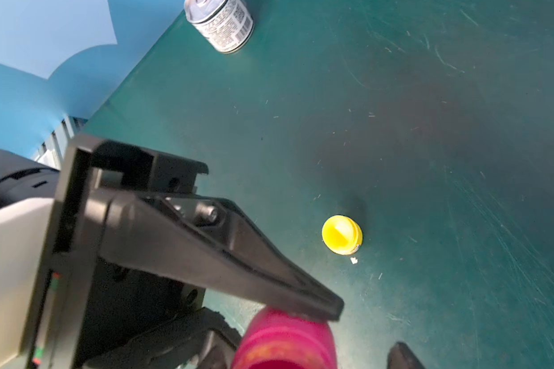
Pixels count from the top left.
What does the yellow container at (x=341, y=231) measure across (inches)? 1.5
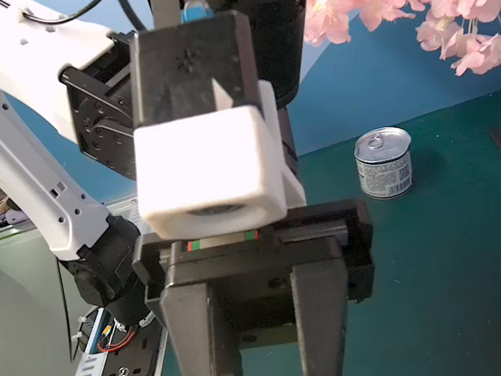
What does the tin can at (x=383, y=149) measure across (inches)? 2.7
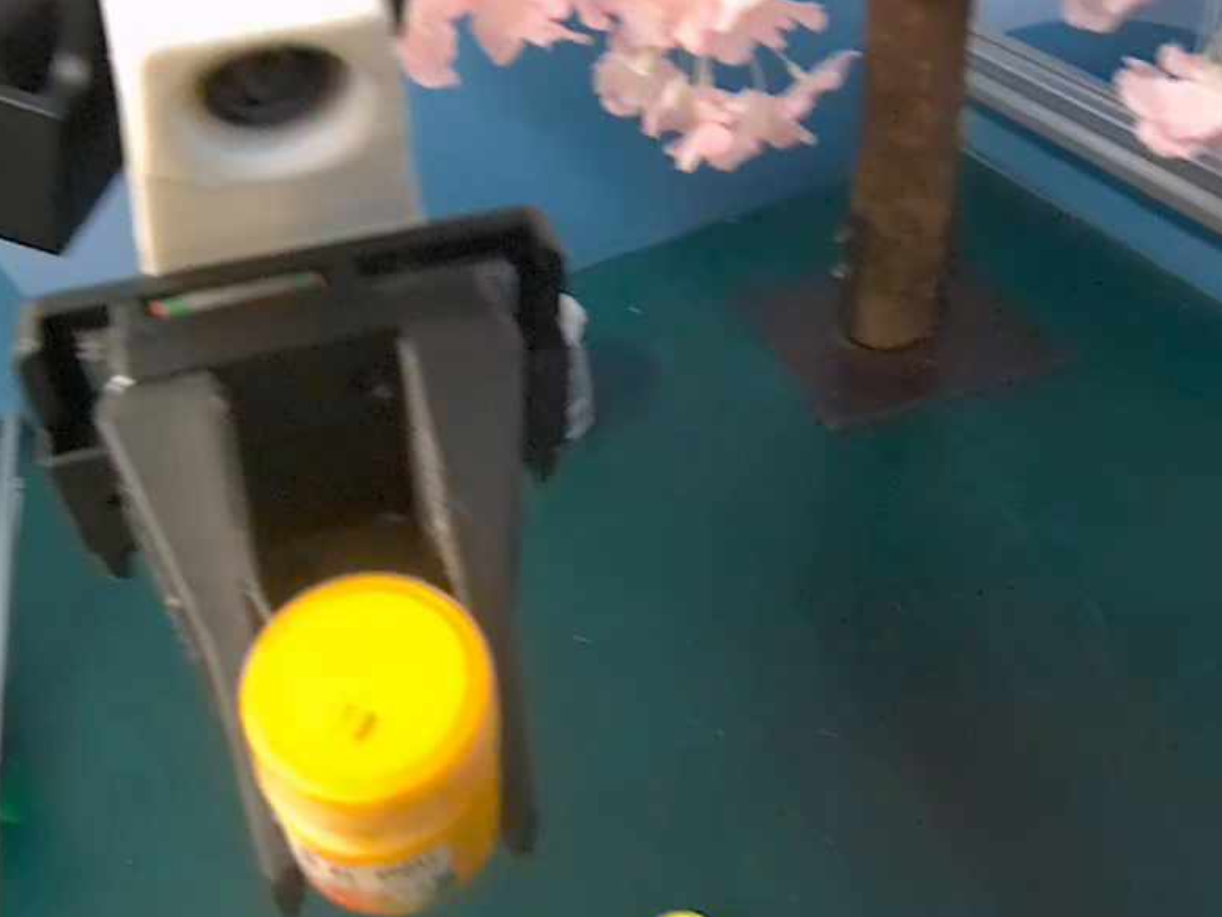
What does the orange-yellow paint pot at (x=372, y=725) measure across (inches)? 1.2
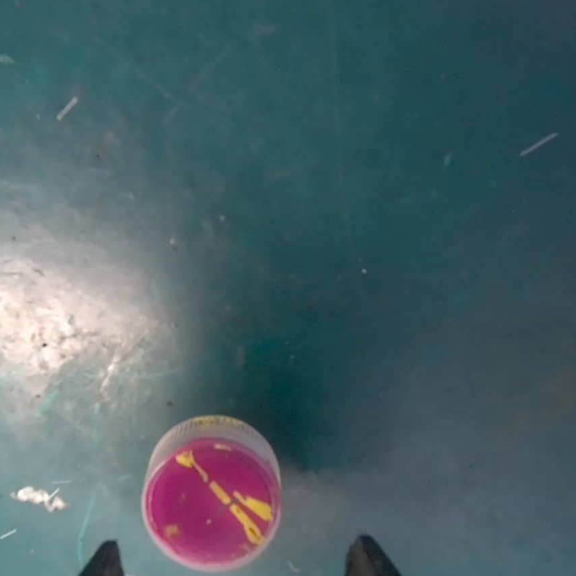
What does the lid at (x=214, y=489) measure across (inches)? 1.0
